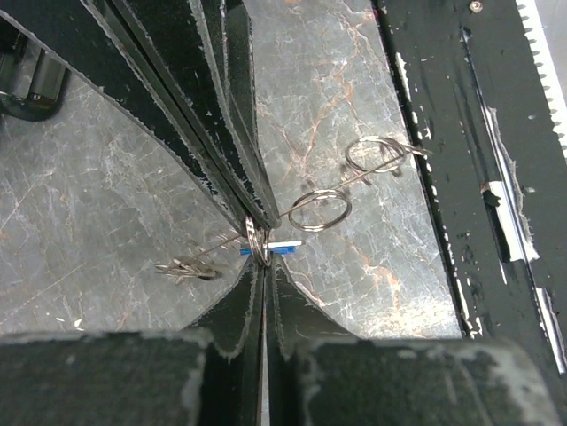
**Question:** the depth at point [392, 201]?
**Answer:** 33.8 centimeters

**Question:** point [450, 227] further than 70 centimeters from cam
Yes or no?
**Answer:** no

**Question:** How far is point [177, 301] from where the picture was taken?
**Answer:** 34.0 centimeters

